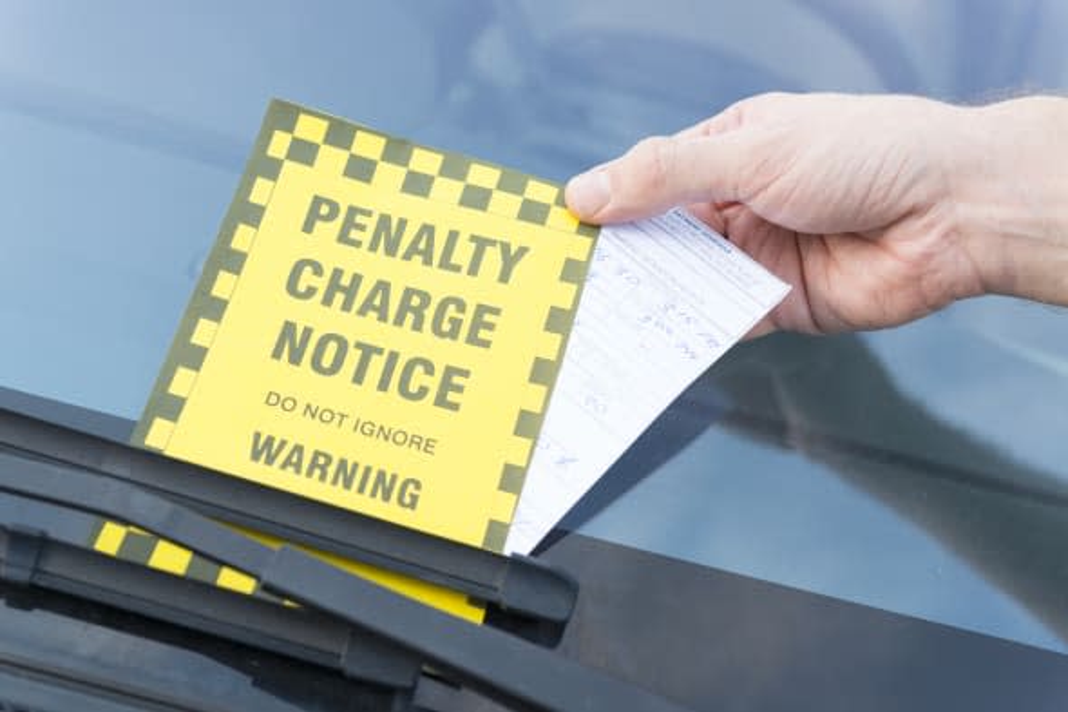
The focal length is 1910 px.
From the camera's point of view, is the point at (1054, 87) or the point at (895, 537) farther away?
The point at (1054, 87).
What's the camera's distance to the point at (428, 129)?
Approx. 68.1 cm.
How far away does the yellow parking ticket seen at (377, 327) sit from the point where this was shot?
Approx. 61.4 cm.
depth from camera for the point at (13, 198)
Approx. 63.7 cm.
Roughly how far is the yellow parking ticket seen at (377, 327) from the point at (428, 129) in the actual scene?
Approx. 9.9 cm.
Straight-line distance, the point at (895, 537) to the point at (13, 198)?
Approx. 31.3 cm.
